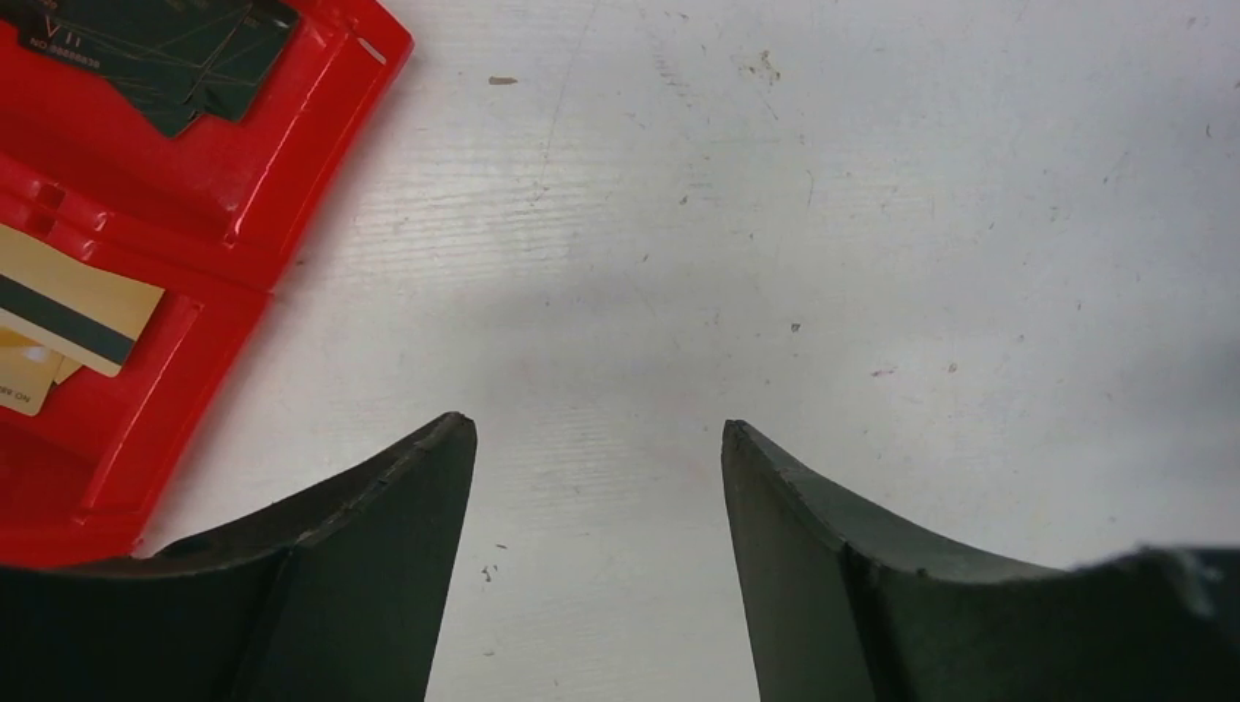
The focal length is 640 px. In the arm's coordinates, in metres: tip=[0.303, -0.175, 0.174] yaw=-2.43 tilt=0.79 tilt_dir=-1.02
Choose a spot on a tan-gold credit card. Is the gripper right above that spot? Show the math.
Tan-gold credit card: at (28, 361)
Spot straight below the gripper: (554, 357)
Offset right in the image ≈ -0.226 m
Offset up in the image ≈ 0.001 m
Image right, in the arm's axes = (cos(yaw), sin(yaw)) = (cos(-2.43), sin(-2.43)) = (-0.757, -0.653)
Image up, in the arm's axes = (-sin(yaw), cos(yaw)) = (0.653, -0.757)
Move = offset right × image right + offset up × image up = -0.226 × (-0.757, -0.653) + 0.001 × (0.653, -0.757) = (0.172, 0.147) m
New position = tip + move = (0.303, -0.175) + (0.172, 0.147) = (0.475, -0.028) m
Distance to move = √(0.172² + 0.147²) = 0.226 m
Lined up (within 0.02 m)? 0.226 ≥ 0.02, so no
